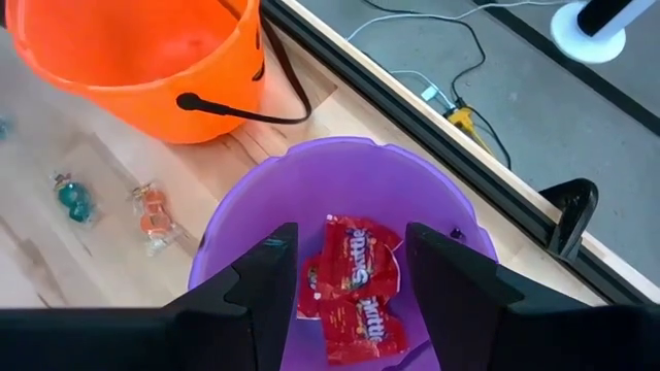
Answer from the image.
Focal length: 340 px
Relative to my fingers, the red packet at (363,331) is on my right.
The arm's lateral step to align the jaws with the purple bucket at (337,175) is 4 mm left.
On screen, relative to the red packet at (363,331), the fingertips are higher.
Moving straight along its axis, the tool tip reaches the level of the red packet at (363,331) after 117 mm.
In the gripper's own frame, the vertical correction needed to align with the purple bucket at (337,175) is 24 mm down.
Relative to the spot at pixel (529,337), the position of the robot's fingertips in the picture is higher.
